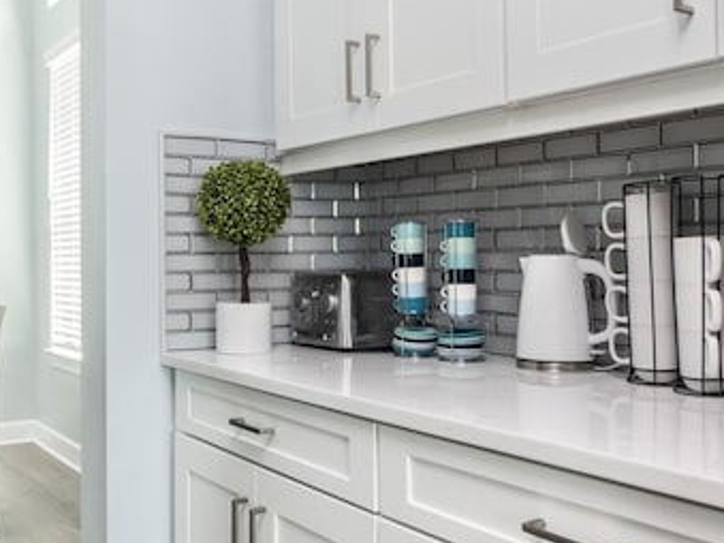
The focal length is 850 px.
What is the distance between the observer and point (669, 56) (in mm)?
1254

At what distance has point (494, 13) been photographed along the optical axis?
151 cm

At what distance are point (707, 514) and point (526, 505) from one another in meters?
0.26

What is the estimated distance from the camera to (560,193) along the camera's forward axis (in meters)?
1.82

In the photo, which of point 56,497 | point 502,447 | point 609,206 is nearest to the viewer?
point 502,447

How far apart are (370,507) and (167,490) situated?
815 millimetres

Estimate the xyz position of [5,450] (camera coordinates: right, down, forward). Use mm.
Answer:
(-2086, 1044, 4833)

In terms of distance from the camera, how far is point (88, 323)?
79.6 inches

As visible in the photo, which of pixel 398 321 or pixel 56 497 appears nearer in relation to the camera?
pixel 398 321

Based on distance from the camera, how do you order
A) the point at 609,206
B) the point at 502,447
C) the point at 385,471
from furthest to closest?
the point at 609,206 > the point at 385,471 > the point at 502,447

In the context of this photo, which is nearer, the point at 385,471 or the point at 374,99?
the point at 385,471

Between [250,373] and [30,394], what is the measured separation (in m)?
3.88

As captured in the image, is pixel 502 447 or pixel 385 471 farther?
pixel 385 471

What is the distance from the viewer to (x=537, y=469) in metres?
1.09

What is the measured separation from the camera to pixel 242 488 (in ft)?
5.68

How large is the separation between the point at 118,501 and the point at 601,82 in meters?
1.39

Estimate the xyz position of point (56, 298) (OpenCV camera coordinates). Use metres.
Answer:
(-1.78, 0.16, 4.82)

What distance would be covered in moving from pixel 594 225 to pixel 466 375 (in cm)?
42

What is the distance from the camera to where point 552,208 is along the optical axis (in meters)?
1.84

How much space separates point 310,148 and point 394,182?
0.32 metres

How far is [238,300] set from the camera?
214 cm

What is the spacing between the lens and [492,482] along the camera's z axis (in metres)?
1.16

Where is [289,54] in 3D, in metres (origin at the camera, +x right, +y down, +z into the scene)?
(-0.18, -0.53, 2.06)
